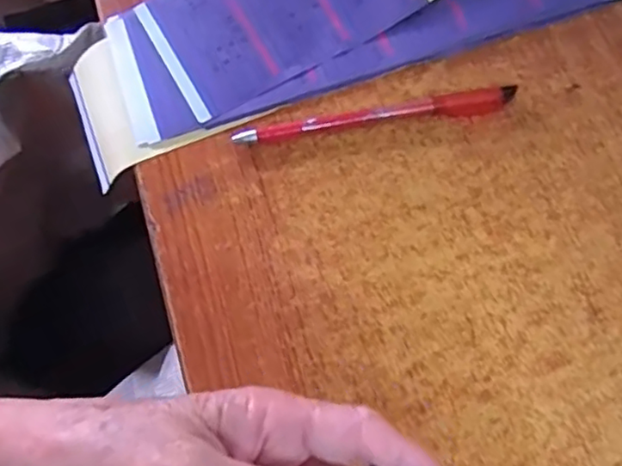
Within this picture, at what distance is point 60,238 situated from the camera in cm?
78.5

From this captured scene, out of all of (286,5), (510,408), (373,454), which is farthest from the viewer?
(286,5)

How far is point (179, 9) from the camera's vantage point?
16.15 inches

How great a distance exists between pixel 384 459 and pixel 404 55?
0.863 ft

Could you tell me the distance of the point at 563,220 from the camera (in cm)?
36.0

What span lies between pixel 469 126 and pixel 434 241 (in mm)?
79

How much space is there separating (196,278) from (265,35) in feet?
0.530

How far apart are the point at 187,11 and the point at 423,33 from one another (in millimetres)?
154

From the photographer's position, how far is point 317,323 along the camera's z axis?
34.8cm

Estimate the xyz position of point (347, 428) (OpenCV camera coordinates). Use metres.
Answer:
(0.014, 0.073, 0.234)

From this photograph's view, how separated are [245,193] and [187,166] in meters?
0.041

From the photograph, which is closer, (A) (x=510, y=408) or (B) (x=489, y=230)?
(A) (x=510, y=408)

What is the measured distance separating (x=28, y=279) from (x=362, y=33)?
0.585m

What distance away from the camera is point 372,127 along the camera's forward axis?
1.265ft

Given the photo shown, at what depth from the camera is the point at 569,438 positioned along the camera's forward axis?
1.048 feet

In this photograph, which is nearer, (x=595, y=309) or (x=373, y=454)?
(x=373, y=454)

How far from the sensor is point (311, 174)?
37.9 cm

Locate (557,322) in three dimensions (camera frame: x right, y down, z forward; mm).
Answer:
(137, 50, 340)

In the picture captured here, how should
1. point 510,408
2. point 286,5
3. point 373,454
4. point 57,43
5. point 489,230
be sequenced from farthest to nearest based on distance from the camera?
point 57,43
point 286,5
point 489,230
point 510,408
point 373,454

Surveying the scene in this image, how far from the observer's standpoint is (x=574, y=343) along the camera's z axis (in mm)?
336

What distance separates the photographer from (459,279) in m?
0.353

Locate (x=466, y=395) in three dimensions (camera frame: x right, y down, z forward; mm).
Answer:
(83, 87, 331)

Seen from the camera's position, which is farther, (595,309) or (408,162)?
(408,162)
